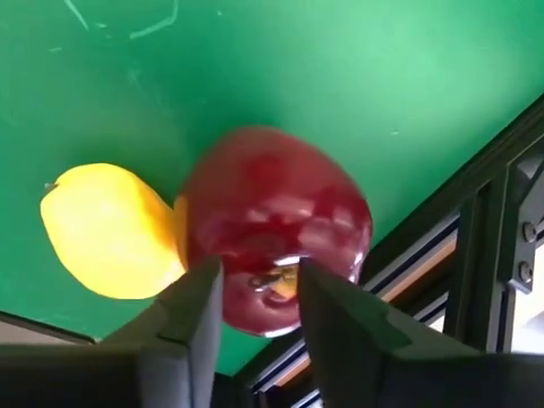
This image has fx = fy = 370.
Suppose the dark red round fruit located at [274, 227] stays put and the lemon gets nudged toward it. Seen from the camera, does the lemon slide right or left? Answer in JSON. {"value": "right"}
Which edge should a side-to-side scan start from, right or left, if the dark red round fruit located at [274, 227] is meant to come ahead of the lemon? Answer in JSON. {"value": "right"}
